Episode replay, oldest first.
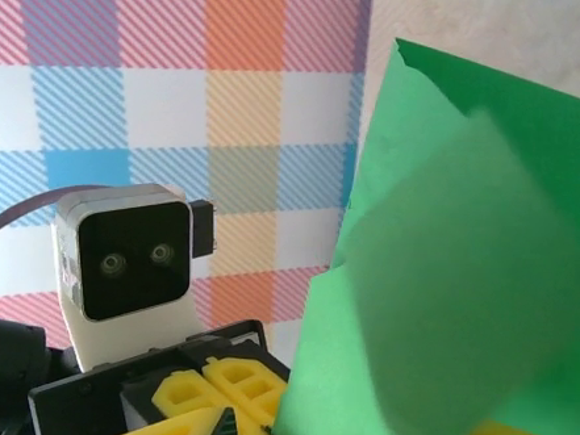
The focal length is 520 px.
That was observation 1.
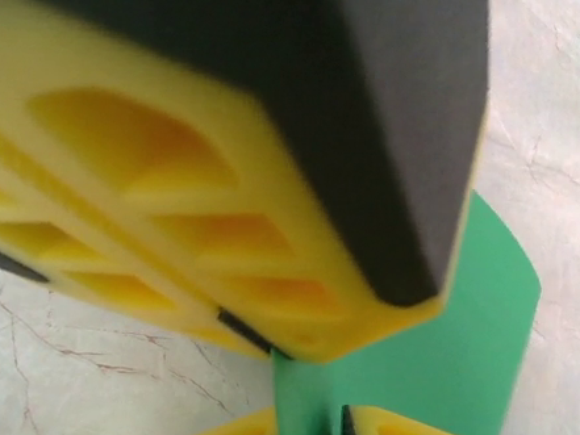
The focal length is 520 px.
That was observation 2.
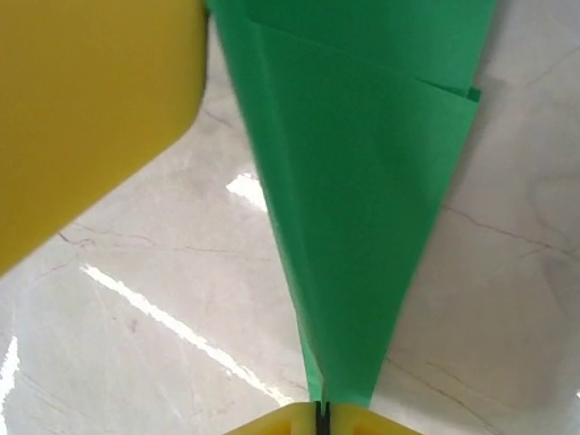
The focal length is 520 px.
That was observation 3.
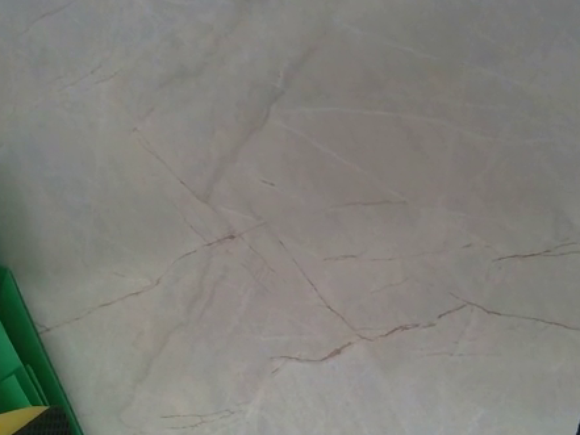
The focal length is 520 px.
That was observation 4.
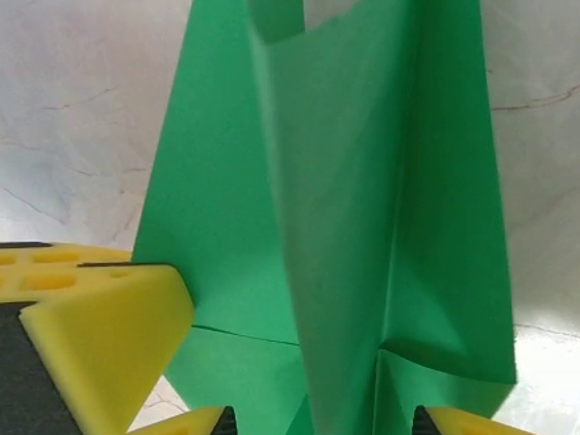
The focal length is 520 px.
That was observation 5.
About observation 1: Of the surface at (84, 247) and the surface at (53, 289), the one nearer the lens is the surface at (84, 247).
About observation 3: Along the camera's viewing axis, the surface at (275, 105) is 81 mm out.
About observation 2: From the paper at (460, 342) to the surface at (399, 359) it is 23 mm.
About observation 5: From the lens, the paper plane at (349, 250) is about 106 mm away.
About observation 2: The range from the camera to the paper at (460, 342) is 145 mm.
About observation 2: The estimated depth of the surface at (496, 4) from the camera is 266 mm.
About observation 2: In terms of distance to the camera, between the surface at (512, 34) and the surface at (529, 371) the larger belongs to the surface at (512, 34).
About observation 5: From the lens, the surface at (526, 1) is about 99 mm away.
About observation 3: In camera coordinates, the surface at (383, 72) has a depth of 79 mm.
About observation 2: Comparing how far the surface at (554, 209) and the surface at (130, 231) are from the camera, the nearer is the surface at (130, 231).
